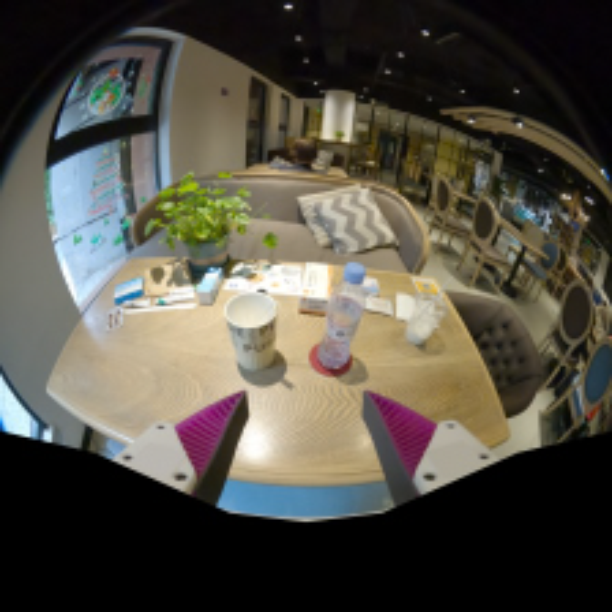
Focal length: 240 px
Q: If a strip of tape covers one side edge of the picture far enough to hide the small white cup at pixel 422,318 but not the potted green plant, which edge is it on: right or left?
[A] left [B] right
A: B
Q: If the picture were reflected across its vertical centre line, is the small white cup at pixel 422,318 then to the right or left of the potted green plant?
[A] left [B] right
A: A
